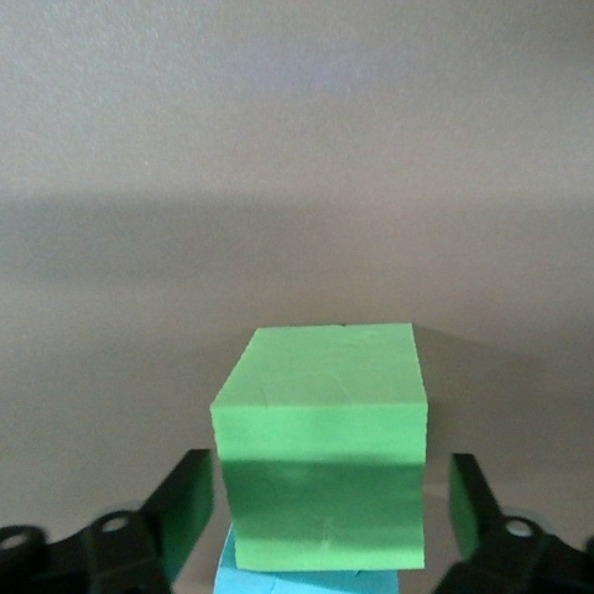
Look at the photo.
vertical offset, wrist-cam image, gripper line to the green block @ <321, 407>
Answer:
Go 39 mm up.
